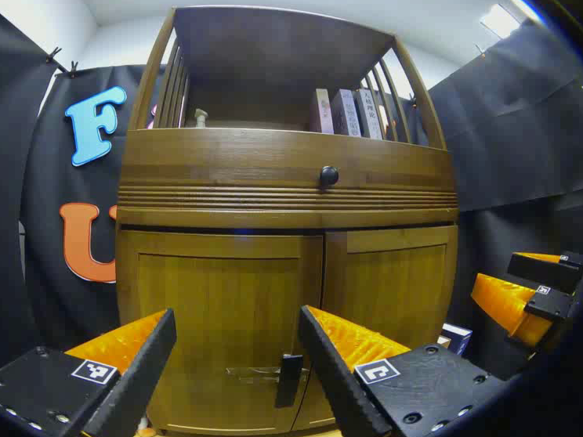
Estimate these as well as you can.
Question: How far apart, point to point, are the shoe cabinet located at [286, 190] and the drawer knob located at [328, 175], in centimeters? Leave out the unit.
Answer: 5.8

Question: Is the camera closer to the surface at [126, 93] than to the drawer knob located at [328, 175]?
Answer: No.

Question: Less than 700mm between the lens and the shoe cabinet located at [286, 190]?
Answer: Yes.

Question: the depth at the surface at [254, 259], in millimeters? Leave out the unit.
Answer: 295

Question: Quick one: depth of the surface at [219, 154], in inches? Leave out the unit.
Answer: 11.5

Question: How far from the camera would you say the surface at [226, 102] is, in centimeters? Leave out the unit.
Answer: 71.0

